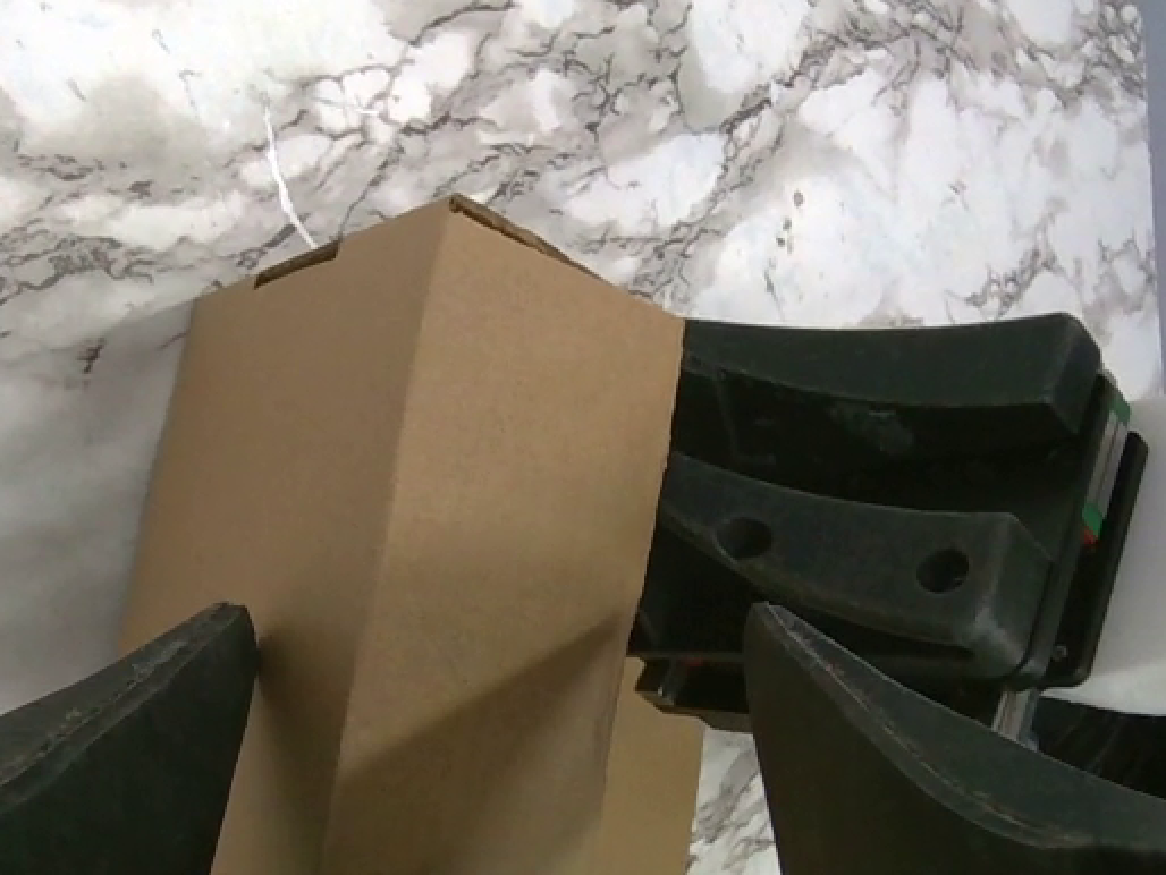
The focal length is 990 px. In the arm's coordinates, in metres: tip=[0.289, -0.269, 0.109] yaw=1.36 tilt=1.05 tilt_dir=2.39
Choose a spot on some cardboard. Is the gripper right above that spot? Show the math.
Cardboard: pixel (404, 488)
Spot straight below the gripper: (225, 574)
Gap right in the image ≈ -0.017 m (measured in the arm's xy plane; from this camera angle, the point appears right of the landing spot)
Gap up in the image ≈ 0.021 m
Image right, in the arm's axes = (cos(yaw), sin(yaw)) = (cos(1.36), sin(1.36)) = (0.209, 0.978)
Image up, in the arm's axes = (-sin(yaw), cos(yaw)) = (-0.978, 0.209)
Move = gap right × image right + gap up × image up = -0.017 × (0.209, 0.978) + 0.021 × (-0.978, 0.209) = (-0.024, -0.012) m
Goal = tip + move = (0.289, -0.269) + (-0.024, -0.012) = (0.265, -0.281) m
Length of the move = √((-0.024)² + (-0.012)²) = 0.027 m
Lined up (within 0.02 m)? 0.027 ≥ 0.02, so no
